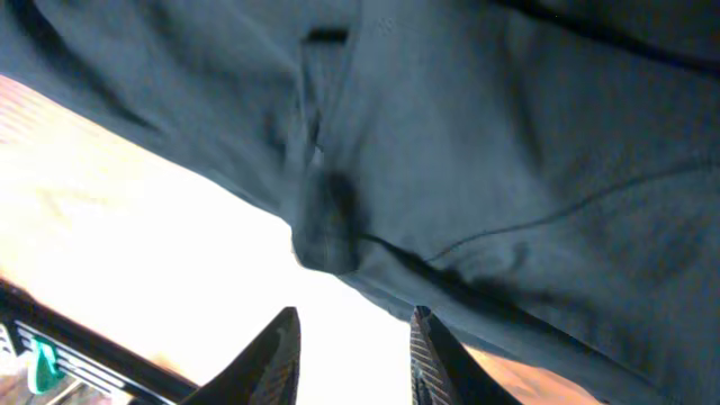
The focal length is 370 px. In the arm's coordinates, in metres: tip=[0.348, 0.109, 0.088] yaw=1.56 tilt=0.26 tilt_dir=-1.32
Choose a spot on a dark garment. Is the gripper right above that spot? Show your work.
Dark garment: pixel (474, 140)
Going straight down, the gripper lands at: (401, 198)
Error right in the image ≈ 0.026 m
Error up in the image ≈ 0.030 m
Image right, in the arm's axes = (cos(yaw), sin(yaw)) = (cos(1.56), sin(1.56)) = (0.011, 1.000)
Image up, in the arm's axes = (-sin(yaw), cos(yaw)) = (-1.000, 0.011)
Move = error right × image right + error up × image up = 0.026 × (0.011, 1.000) + 0.030 × (-1.000, 0.011) = (-0.030, 0.026) m
New position = tip + move = (0.348, 0.109) + (-0.030, 0.026) = (0.318, 0.135) m
Distance to move = √((-0.030)² + 0.026²) = 0.040 m
Lined up (within 0.02 m)? 0.040 ≥ 0.02, so no
